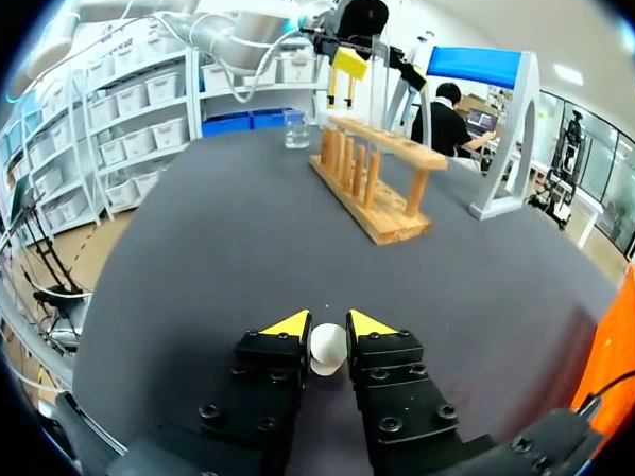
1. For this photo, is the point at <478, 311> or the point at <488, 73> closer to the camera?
the point at <478, 311>
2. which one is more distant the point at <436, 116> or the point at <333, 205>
the point at <436, 116>
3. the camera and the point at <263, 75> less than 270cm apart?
yes
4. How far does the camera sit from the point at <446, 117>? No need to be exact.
124cm
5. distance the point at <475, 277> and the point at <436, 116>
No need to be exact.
161cm
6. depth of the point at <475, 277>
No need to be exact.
17cm
